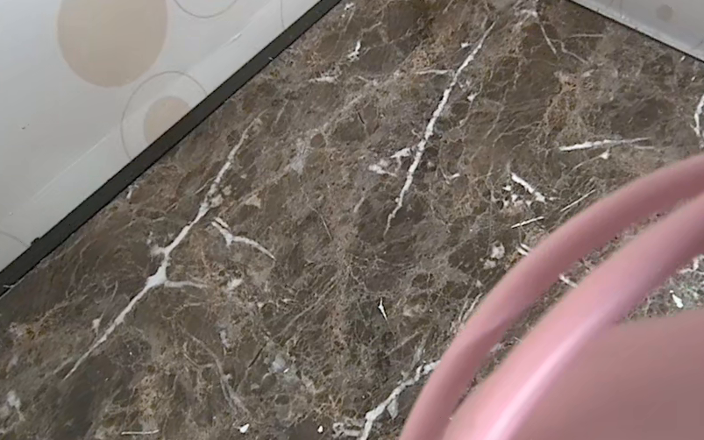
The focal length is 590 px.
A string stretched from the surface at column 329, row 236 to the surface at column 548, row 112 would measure 24.5 centimeters.
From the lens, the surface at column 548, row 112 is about 57.0 centimeters away.
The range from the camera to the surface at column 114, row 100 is 57.4 centimeters.
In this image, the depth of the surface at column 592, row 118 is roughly 56.1 centimeters.
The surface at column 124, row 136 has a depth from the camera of 60.0 centimeters.
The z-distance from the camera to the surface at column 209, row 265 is 51.2 centimeters.
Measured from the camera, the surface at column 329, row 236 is 51.7 centimeters away.
